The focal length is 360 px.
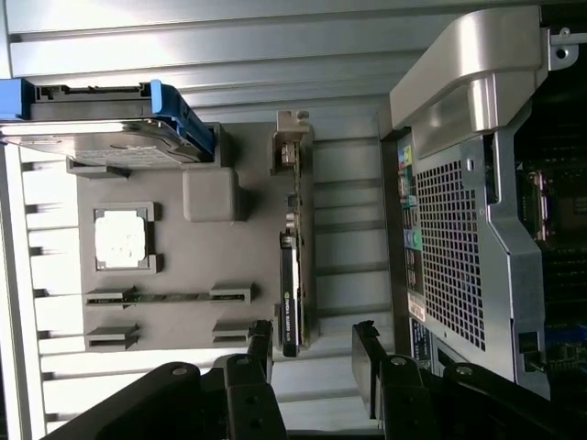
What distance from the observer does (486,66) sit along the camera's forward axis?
17.4cm

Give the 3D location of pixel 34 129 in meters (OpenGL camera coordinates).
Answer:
(-0.135, 0.050, -0.187)

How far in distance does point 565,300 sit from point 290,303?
25.8 centimetres

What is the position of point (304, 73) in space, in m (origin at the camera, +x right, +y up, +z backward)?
(0.011, 0.142, -0.339)

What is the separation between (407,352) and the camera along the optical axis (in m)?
0.327

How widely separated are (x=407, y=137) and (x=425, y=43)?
0.111 metres

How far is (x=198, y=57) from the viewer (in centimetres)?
33.8

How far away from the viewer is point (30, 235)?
34.0 cm

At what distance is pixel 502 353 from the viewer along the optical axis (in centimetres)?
18.5

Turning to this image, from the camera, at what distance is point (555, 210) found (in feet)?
1.057

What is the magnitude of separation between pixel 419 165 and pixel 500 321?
13.4 centimetres

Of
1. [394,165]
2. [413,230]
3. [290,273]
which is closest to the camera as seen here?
[290,273]

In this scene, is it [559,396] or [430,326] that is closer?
[430,326]

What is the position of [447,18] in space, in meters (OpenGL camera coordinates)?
(0.147, 0.195, -0.338)

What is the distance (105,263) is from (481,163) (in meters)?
0.303

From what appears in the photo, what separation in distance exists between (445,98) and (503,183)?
0.195ft

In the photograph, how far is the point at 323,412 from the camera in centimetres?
34.2

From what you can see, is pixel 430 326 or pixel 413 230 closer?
pixel 430 326

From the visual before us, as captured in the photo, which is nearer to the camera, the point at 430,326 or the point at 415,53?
the point at 430,326

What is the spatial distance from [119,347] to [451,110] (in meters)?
0.318

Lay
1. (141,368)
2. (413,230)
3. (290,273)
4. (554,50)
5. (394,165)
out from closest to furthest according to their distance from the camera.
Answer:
(554,50) → (290,273) → (413,230) → (394,165) → (141,368)

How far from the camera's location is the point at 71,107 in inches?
7.19

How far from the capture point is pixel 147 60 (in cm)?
33.8
